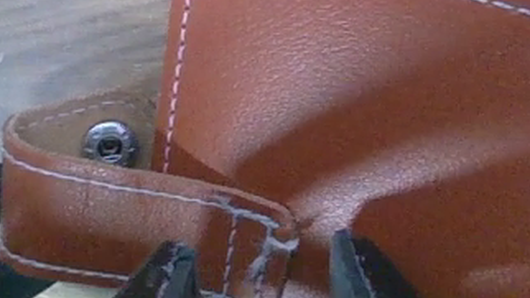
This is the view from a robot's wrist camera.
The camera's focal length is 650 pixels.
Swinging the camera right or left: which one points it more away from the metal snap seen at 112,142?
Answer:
right
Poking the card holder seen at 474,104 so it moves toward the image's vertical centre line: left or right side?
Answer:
right
